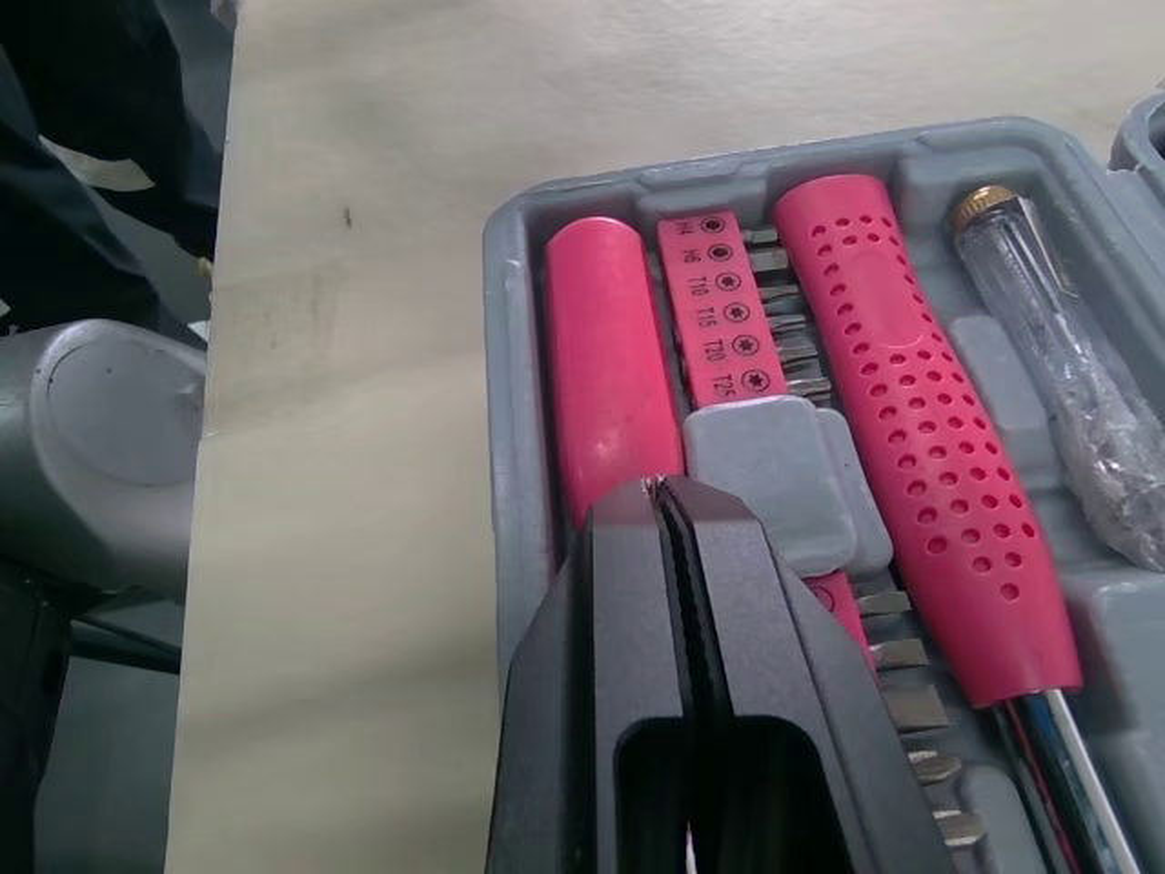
lens-to-pink handle at (x=972, y=554) distance: 104 millimetres
estimated width of the pink handle at (x=972, y=554): 22 millimetres
